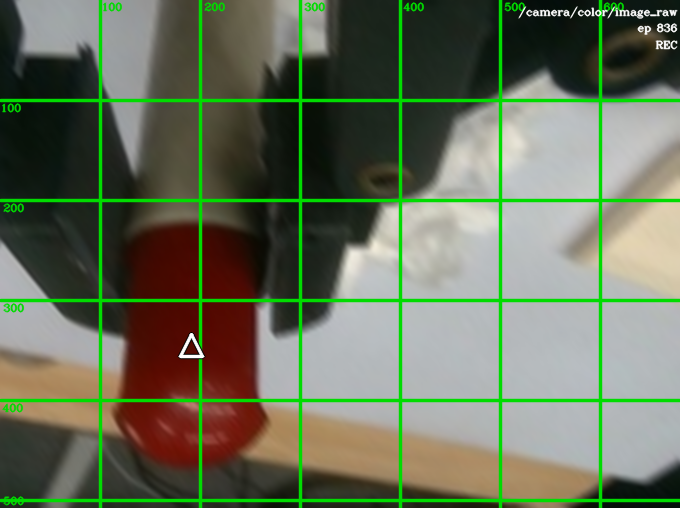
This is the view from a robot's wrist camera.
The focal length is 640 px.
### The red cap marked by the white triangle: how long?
3 centimetres

